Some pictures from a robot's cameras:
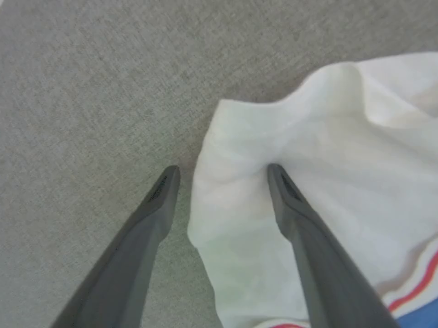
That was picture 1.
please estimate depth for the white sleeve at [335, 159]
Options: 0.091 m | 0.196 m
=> 0.091 m
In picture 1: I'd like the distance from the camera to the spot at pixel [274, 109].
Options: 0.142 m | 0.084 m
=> 0.084 m
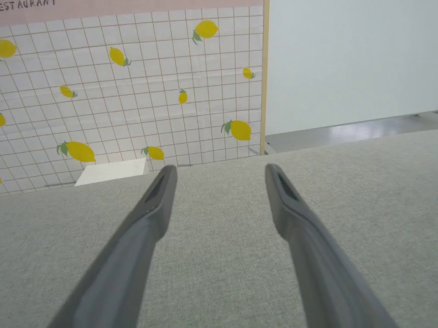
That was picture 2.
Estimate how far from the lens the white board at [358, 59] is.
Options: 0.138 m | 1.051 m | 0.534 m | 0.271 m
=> 1.051 m
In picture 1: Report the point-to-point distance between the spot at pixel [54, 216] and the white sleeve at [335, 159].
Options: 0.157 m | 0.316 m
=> 0.157 m
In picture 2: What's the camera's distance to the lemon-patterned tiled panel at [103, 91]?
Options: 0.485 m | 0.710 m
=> 0.710 m
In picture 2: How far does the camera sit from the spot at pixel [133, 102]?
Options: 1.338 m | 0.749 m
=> 0.749 m
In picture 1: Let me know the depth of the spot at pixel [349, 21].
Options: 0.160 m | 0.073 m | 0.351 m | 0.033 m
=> 0.073 m
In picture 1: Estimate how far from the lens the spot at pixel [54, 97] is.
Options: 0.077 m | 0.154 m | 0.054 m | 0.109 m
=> 0.109 m
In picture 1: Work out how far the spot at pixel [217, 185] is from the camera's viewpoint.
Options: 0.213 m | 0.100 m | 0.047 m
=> 0.100 m
